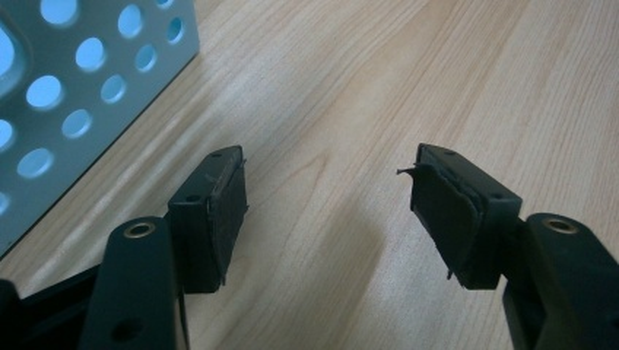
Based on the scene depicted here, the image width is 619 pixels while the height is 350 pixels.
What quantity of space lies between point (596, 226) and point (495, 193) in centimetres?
10.4

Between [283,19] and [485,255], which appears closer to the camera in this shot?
[485,255]

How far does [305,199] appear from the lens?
0.12m

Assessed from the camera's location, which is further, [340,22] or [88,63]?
[340,22]

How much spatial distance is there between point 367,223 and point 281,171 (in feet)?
0.13

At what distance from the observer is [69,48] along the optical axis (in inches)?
3.03

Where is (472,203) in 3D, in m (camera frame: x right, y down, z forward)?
(0.038, 0.007, 0.073)

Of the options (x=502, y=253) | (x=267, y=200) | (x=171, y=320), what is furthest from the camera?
(x=267, y=200)

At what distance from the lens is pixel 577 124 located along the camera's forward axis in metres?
0.15

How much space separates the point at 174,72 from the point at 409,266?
0.12 m

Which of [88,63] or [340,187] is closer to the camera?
[88,63]

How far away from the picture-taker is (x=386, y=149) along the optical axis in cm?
13.3

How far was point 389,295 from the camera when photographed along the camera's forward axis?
4.39 inches

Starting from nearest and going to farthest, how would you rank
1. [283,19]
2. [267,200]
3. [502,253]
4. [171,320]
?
[171,320], [502,253], [267,200], [283,19]

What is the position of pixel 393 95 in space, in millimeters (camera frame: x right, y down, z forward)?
(38, -36, 143)

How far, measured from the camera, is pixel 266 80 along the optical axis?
5.35 inches

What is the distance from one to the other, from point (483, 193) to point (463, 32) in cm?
12.9

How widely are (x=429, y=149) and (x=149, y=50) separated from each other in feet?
0.31

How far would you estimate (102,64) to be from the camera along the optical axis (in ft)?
0.29

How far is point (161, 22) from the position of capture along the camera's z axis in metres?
0.10

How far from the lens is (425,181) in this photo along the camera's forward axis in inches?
3.74

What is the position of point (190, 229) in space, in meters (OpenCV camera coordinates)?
(-0.027, 0.012, 0.071)
